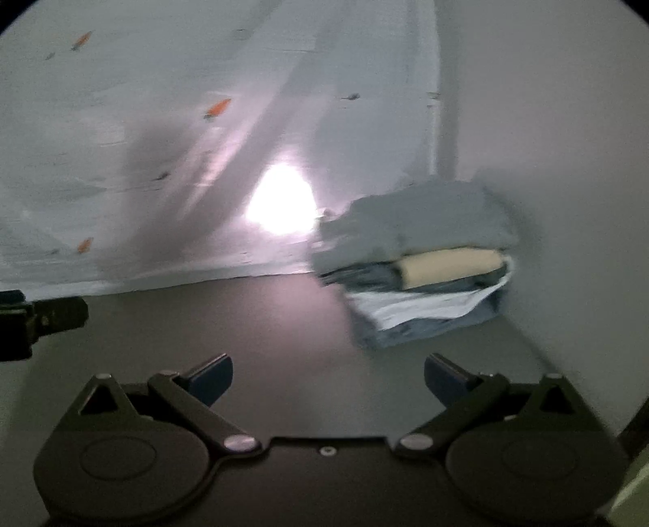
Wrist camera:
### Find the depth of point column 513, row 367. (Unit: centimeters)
45.0 centimeters or so.

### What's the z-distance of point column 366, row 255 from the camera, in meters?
Somewhere near 0.487 meters.

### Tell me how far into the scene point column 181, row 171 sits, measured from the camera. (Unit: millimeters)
577 millimeters, roughly.

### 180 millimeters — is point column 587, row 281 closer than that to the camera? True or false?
false

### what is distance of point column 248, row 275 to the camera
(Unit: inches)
Roughly 29.6 inches from the viewpoint.

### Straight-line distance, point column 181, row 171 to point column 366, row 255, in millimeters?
Estimated: 443 millimeters.

